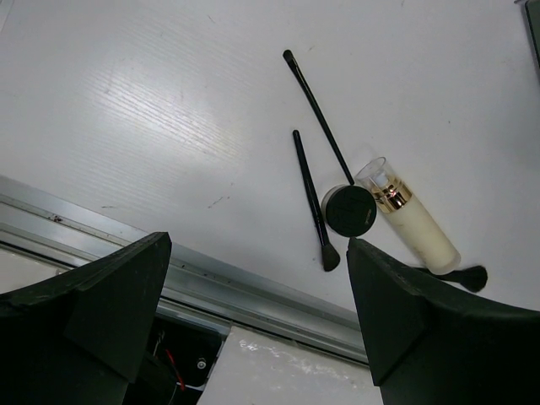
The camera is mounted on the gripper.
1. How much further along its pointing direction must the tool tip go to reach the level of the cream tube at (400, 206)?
7 in
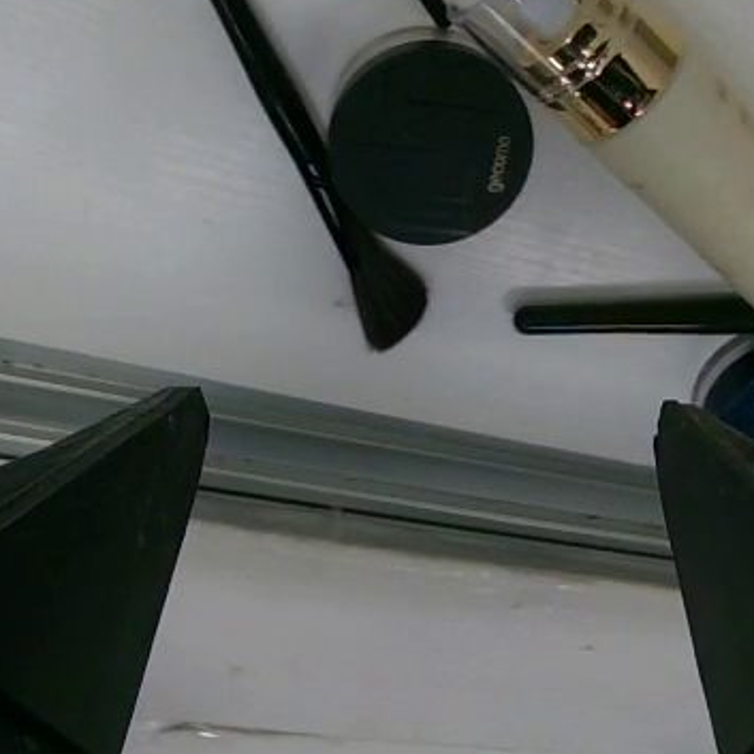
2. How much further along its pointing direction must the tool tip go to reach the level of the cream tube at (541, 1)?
5 in
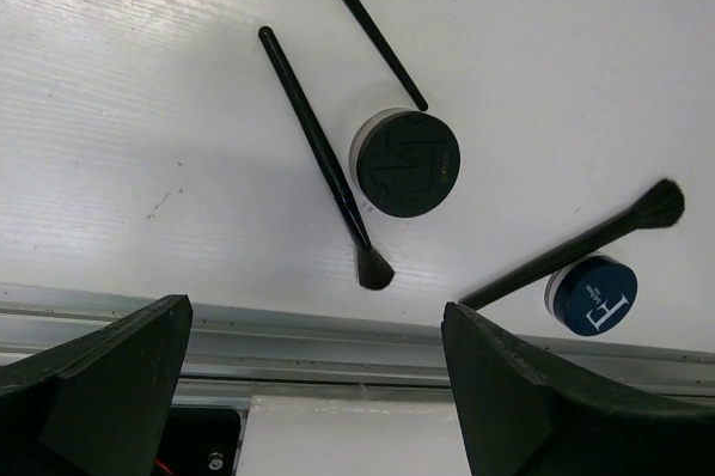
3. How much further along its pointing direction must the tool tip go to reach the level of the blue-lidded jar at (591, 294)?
5 in
